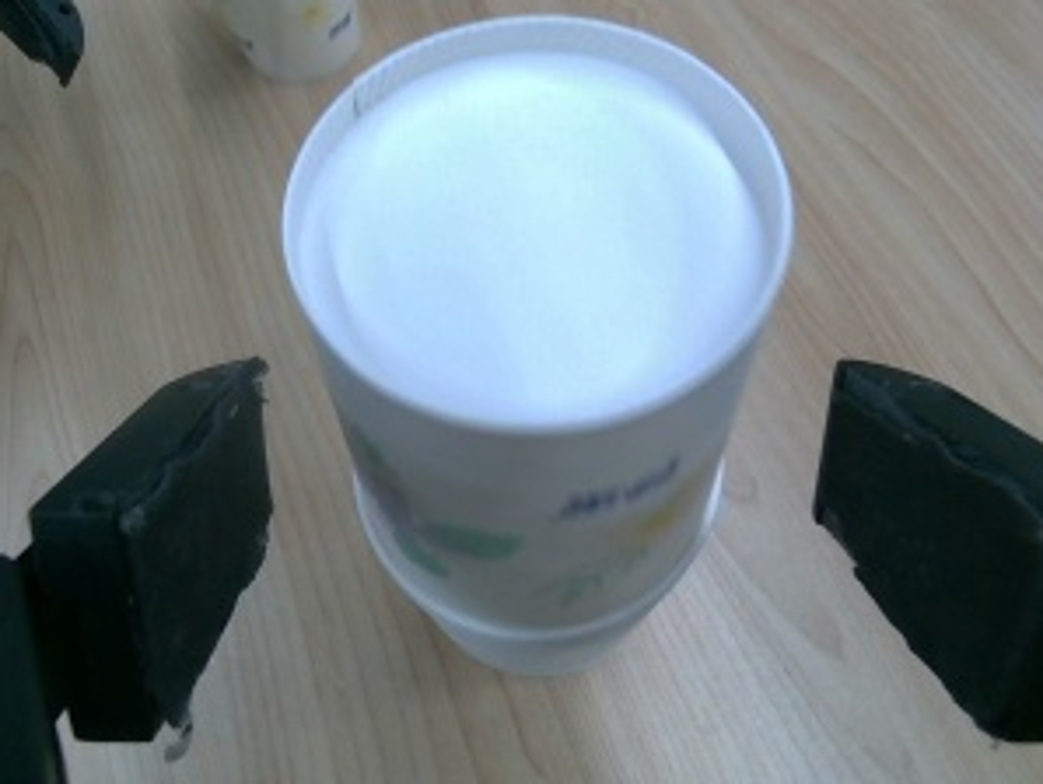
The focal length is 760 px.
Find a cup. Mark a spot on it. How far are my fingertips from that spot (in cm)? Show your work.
Where the fingertips would meet: at (541, 407), depth ≈ 11.2 cm
Cup: at (537, 211), depth ≈ 9.2 cm
Ahead = object depth - fingertip depth = 9.2 - 11.2 = -2.0 cm
Right of the fingertips ≈ -0.2 cm
Down from the fingertips ≈ -2.5 cm
Total distance = √(ahead² + right² + down²) = √((-2.0)² + (-0.2)² + (-2.5)²) = 3.2 cm
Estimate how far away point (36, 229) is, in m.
0.312
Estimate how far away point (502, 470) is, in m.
0.086
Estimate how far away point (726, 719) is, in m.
0.217
